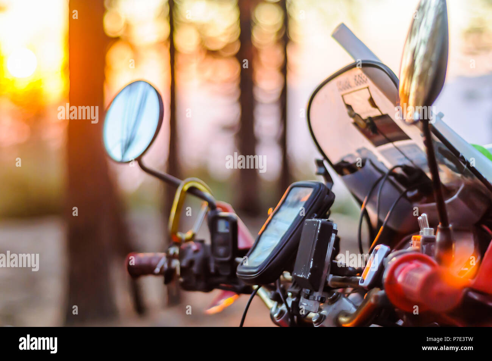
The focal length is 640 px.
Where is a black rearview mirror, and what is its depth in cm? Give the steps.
Pixel: (132, 121)
Endpoints: (116, 161), (148, 83)
Span in the image = √((148 - 116)² + (161 - 83)²) = 84 px
Actual span ≈ 13.2 cm
Depth = focal length × actual span / span in the image = 640 × 13.2 / 84 = 100.6 cm
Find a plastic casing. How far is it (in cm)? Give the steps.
Pixel: (288, 238)
Endpoints: (252, 283), (324, 185)
Span in the image = √((324 - 252)² + (283 - 185)²) = 122 px
Actual span ≈ 14.3 cm
Depth = focal length × actual span / span in the image = 640 × 14.3 / 122 = 75.0 cm
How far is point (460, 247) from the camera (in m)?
0.773
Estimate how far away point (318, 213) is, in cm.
75.9
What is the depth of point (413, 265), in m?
0.609
